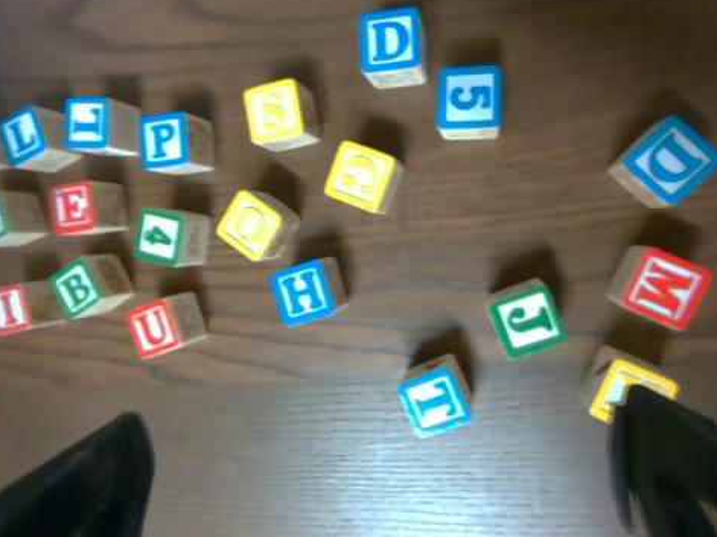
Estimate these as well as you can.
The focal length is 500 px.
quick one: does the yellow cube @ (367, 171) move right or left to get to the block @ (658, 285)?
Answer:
right
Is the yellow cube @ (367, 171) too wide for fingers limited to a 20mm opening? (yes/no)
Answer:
yes
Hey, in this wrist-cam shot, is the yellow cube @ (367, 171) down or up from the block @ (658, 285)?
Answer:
up
